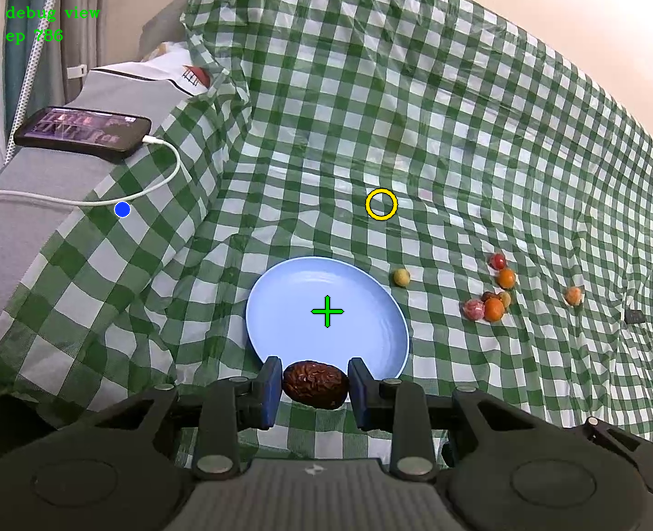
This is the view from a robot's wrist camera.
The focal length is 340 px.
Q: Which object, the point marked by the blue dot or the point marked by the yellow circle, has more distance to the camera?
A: the point marked by the yellow circle
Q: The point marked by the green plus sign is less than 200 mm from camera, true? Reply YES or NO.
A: NO
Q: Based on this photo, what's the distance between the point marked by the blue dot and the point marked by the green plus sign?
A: ~265 mm
